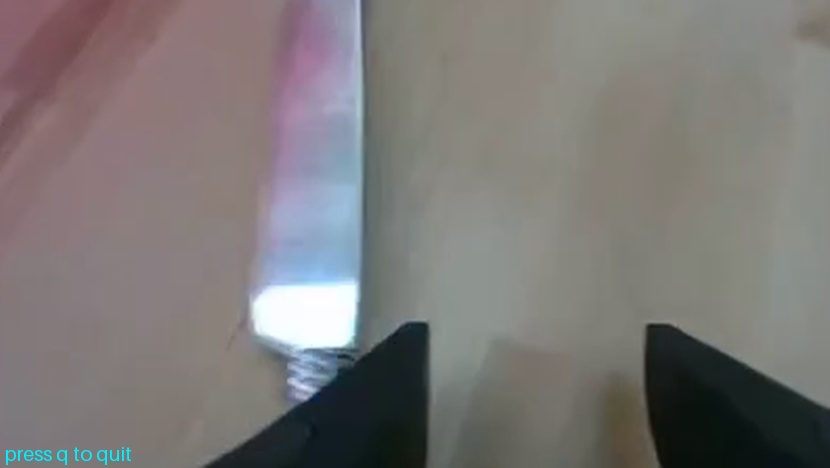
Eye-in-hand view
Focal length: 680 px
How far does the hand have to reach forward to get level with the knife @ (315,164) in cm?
around 3.0 cm
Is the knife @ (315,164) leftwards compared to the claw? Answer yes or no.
yes
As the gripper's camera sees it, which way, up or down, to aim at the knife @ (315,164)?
up
